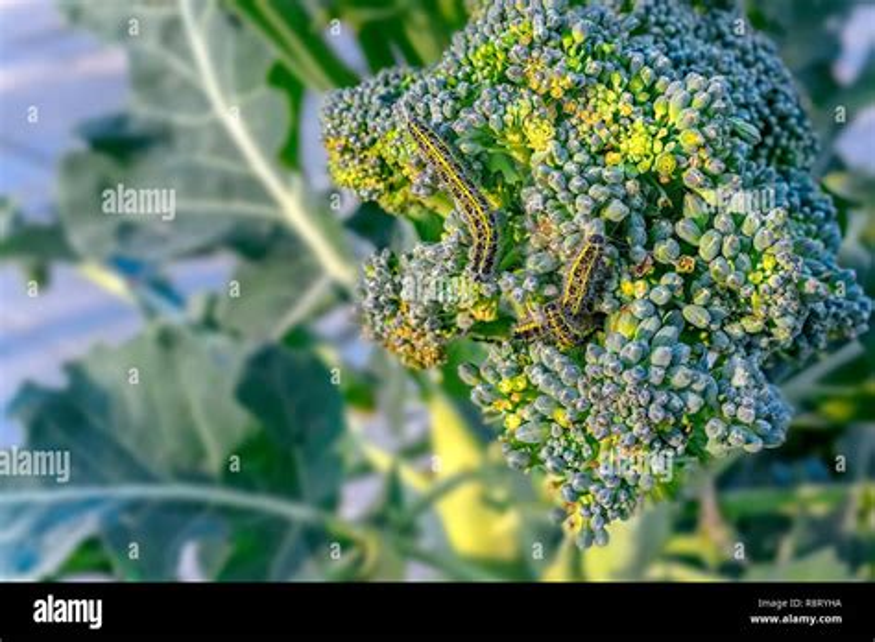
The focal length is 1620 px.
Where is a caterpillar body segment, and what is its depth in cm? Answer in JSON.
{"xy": [460, 196], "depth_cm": 31.9}
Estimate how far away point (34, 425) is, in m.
0.469
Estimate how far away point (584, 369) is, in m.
0.318
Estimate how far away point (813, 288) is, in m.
0.320
